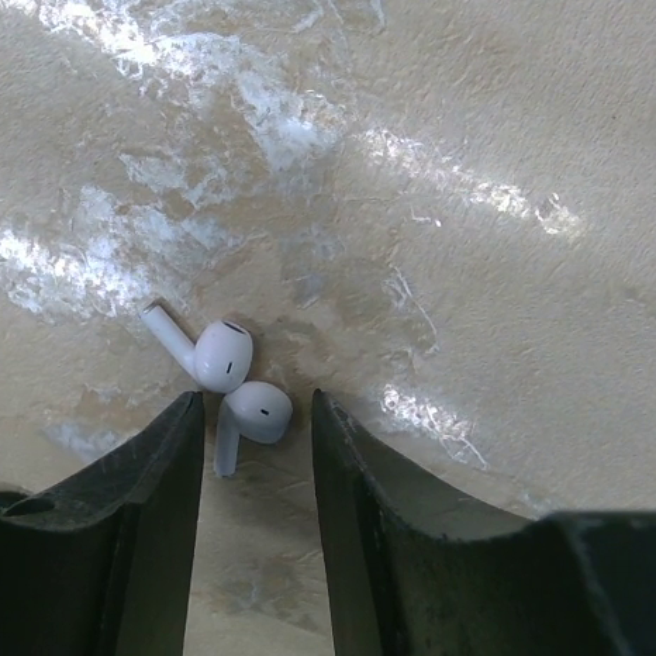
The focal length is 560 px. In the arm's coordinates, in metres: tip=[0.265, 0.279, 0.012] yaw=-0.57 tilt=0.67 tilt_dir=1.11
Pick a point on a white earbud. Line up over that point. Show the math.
White earbud: pixel (255, 413)
Going straight down, the gripper lands at: (256, 404)
Offset right in the picture ≈ 0.001 m
Offset up in the picture ≈ -0.001 m
Picture right, in the arm's axes = (cos(yaw), sin(yaw)) = (cos(-0.57), sin(-0.57)) = (0.842, -0.540)
Picture up, in the arm's axes = (-sin(yaw), cos(yaw)) = (0.540, 0.842)
Move = offset right × picture right + offset up × picture up = 0.001 × (0.842, -0.540) + (-0.001) × (0.540, 0.842) = (0.000, -0.001) m
Goal = tip + move = (0.265, 0.279) + (0.000, -0.001) = (0.265, 0.278) m
Distance to move = √(0.000² + (-0.001)²) = 0.001 m
Already lined up (within 0.02 m)? 0.001 < 0.02, so yes
